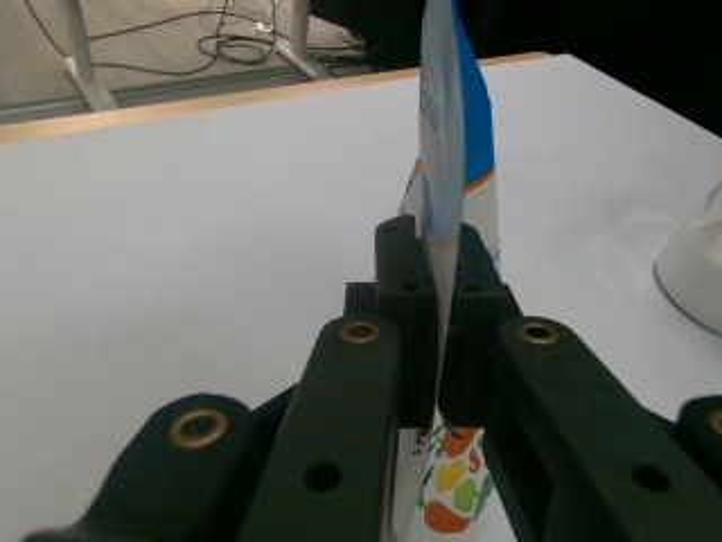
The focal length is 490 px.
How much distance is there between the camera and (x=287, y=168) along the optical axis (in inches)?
12.82

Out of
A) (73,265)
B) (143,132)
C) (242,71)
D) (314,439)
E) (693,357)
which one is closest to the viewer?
(314,439)

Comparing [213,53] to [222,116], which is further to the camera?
[213,53]

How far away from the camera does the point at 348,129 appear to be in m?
0.375

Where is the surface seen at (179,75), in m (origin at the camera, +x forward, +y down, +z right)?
(1.717, -0.678, -0.628)

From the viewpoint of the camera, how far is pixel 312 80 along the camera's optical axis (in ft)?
6.035

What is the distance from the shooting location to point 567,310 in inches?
10.88

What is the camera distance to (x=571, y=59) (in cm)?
58.6

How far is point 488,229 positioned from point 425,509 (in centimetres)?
7.3

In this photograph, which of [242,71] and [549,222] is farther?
[242,71]

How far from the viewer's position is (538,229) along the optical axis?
0.327m

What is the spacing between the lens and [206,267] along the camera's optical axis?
25.3 cm

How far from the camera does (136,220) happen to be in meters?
0.268

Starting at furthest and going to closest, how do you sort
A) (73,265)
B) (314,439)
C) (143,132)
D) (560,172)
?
(560,172) > (143,132) > (73,265) > (314,439)

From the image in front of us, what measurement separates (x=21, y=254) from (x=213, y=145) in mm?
134

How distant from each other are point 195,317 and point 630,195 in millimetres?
341

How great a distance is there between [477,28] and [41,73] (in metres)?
1.374

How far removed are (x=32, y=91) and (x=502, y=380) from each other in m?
1.824

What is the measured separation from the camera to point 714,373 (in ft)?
0.859

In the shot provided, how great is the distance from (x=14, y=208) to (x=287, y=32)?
81.21 inches

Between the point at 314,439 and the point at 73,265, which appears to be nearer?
the point at 314,439

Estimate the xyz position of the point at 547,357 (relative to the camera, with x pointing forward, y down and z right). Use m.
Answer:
(0.069, 0.013, 0.027)

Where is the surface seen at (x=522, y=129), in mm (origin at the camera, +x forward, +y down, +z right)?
(428, -126, 144)
